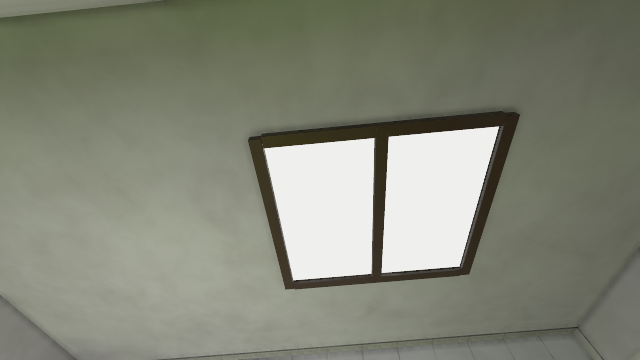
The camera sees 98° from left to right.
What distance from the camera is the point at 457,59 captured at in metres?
1.146

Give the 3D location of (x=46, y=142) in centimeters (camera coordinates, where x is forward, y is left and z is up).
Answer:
(128.7, 125.2, 17.2)

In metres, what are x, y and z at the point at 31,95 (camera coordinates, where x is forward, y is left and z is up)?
(1.170, 1.200, 0.352)

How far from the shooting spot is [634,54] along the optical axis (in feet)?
3.799

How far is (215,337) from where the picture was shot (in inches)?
88.62

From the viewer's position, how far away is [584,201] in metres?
1.588

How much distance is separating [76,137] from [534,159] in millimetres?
2198

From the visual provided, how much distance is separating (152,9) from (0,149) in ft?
3.380

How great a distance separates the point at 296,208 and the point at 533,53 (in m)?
1.264

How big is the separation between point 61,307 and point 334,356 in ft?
6.791

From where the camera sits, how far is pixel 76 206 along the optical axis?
4.897 ft

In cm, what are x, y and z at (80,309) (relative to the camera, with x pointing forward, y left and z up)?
(199.0, 169.4, -91.6)

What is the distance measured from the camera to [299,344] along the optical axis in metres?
2.353

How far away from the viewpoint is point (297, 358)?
2.403 meters

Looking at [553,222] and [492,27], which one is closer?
[492,27]

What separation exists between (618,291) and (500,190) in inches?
55.34

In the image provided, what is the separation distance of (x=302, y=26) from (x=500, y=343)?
9.283 feet

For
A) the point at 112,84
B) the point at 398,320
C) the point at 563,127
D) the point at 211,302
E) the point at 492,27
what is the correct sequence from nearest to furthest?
the point at 492,27
the point at 112,84
the point at 563,127
the point at 211,302
the point at 398,320

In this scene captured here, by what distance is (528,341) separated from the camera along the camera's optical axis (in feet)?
7.732

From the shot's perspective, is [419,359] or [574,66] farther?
[419,359]

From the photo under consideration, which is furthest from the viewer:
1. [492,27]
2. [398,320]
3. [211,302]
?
[398,320]

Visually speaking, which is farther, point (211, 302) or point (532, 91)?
point (211, 302)

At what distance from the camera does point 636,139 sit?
1378mm
